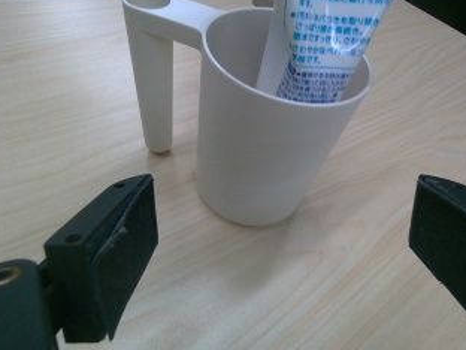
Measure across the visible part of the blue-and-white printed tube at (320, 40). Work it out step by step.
Actual span ~ 3.5 cm
Edges: (269, 30), (364, 50)
Span in the image = sqrt((364 - 269)**2 + (50 - 30)**2) = 97 px
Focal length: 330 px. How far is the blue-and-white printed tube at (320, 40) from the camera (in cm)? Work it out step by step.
Distance = focal length * actual span / span in the image = 330 * 3.5 / 97 = 11.9 cm
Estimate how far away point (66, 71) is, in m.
0.25
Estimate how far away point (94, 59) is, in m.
0.27
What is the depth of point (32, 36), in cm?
27.2
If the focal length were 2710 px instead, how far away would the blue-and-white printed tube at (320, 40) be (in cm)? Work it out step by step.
Distance = focal length * actual span / span in the image = 2710 * 3.5 / 97 = 97.8 cm
